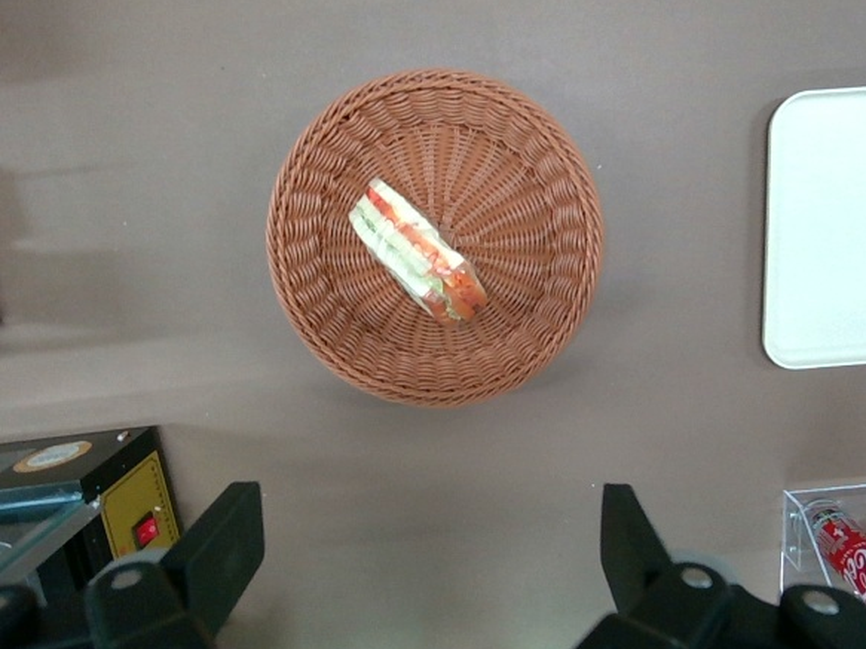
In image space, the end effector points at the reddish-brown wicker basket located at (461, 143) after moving up.
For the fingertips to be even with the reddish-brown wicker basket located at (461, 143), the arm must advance 390 mm.
